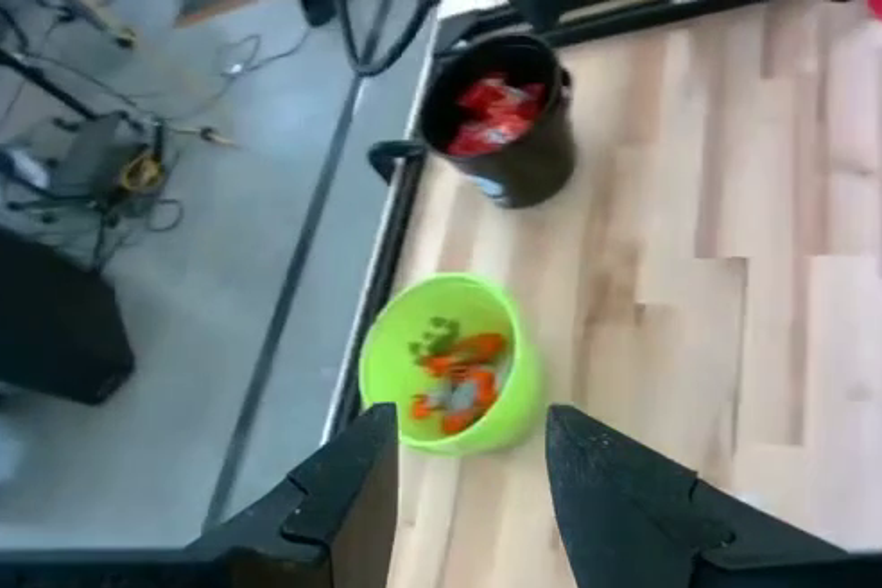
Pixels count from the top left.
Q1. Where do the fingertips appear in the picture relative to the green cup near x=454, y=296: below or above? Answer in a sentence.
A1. In the picture, the fingertips are below the green cup near x=454, y=296.

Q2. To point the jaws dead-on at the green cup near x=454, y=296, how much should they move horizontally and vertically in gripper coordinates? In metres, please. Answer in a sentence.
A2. In the gripper's own frame, pointing the fingers straight at the green cup near x=454, y=296 calls for a shift of 0.018 m to the right and 0.095 m down.

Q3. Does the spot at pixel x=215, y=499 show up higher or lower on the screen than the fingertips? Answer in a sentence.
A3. In the image, the spot at pixel x=215, y=499 appears lower than the fingertips.

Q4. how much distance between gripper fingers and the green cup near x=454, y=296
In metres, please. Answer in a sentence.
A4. Measured from the fingertips, the green cup near x=454, y=296 is 0.412 m away.

